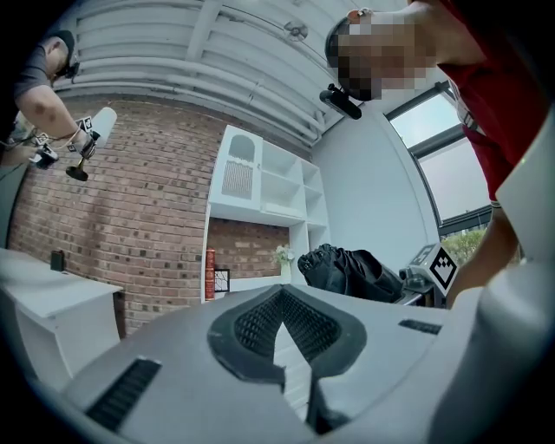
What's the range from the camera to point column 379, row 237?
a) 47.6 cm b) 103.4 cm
b

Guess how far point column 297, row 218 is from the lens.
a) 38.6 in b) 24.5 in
a

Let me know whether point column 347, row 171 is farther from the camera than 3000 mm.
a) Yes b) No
b

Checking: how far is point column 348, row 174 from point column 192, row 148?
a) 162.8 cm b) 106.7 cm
a

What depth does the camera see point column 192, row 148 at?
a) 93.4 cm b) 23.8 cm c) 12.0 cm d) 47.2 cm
a

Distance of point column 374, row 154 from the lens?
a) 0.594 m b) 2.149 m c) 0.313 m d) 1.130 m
d

